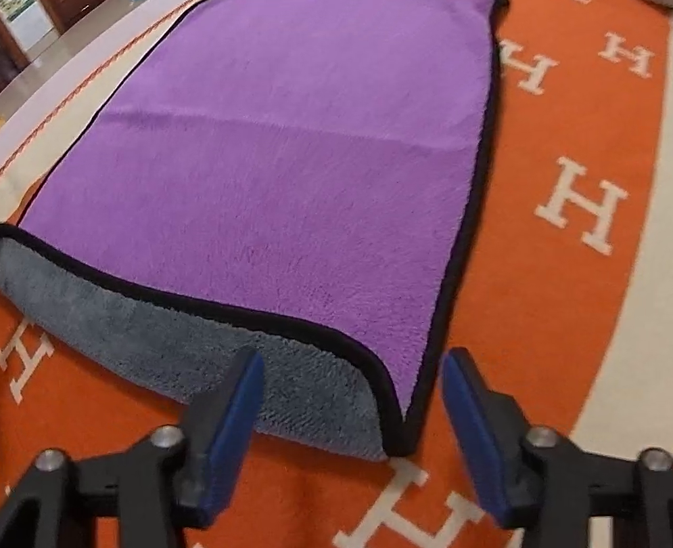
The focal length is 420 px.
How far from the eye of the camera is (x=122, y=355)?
17.5 cm

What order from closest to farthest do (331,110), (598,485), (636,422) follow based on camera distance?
1. (598,485)
2. (636,422)
3. (331,110)

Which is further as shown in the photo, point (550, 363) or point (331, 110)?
point (331, 110)

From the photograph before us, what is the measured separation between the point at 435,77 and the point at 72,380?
274mm

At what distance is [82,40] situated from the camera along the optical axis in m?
2.06

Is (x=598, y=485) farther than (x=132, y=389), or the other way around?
(x=132, y=389)

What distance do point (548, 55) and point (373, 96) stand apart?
0.14 meters

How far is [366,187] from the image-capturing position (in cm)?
20.2

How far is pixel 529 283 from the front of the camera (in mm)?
172

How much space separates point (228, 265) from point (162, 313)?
40 mm

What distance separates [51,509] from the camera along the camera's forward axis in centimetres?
5.5

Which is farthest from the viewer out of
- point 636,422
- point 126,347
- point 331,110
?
point 331,110

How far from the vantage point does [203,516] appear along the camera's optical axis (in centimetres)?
6.6

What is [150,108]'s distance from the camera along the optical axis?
26.4 cm

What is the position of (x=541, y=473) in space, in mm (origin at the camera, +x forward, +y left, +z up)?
(69, -40, -41)

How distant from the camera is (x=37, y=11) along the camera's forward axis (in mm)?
2004

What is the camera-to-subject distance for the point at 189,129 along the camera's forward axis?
244 mm

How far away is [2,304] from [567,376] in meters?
0.33

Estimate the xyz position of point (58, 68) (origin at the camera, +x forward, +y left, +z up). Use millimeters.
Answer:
(1957, 1796, 1261)

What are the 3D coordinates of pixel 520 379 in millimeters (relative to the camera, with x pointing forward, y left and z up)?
(155, -75, -45)

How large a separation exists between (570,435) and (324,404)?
0.10 m

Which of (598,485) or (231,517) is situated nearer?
(598,485)

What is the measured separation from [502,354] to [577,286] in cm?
5.0
